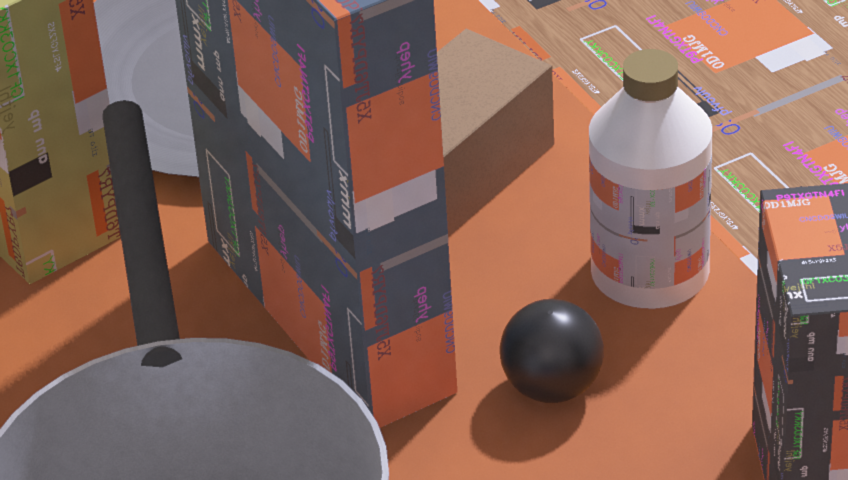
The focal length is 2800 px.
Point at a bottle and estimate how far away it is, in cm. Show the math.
Position in the image: (650, 187)
Endpoints: (589, 178), (710, 178)
Size in pixels = 710 − 589 = 121 px
Real size ≈ 6.7 cm
Distance = focal length × real size / size in pixels = 2800 × 6.7 / 121 = 155.0 cm
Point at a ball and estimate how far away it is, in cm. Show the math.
Position in the image: (551, 350)
Endpoints: (500, 351), (603, 351)
Size in pixels = 603 − 500 = 103 px
Real size ≈ 5.6 cm
Distance = focal length × real size / size in pixels = 2800 × 5.6 / 103 = 152.2 cm
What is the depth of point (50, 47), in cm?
154.6
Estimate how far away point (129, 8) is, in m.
1.811
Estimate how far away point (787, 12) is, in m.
3.142
